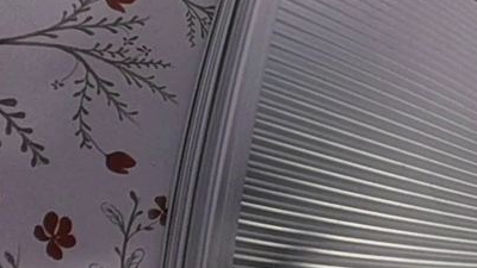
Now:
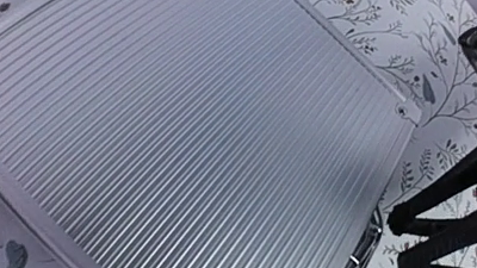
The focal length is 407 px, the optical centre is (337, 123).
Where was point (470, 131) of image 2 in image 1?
out of view
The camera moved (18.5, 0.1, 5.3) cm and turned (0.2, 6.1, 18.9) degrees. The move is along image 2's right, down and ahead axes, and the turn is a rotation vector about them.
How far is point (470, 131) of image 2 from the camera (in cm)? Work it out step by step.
Match in image 1: out of view, so can't triangulate
Estimated depth ≈ 40.5 cm
